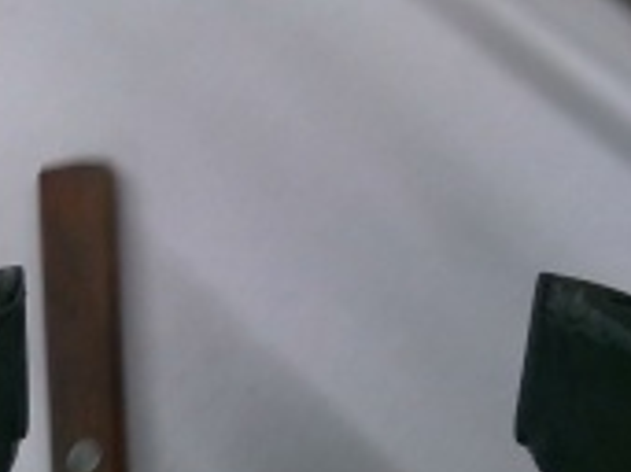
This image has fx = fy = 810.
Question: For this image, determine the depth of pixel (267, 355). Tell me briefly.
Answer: Estimated at 161mm.

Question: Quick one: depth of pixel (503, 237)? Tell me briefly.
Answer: 175mm, roughly.

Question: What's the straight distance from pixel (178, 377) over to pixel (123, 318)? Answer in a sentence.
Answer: I'd say 17mm.

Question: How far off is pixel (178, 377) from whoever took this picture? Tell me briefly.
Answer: Looks like 157mm.

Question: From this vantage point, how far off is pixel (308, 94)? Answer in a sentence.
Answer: Pixel (308, 94) sits about 181mm away.

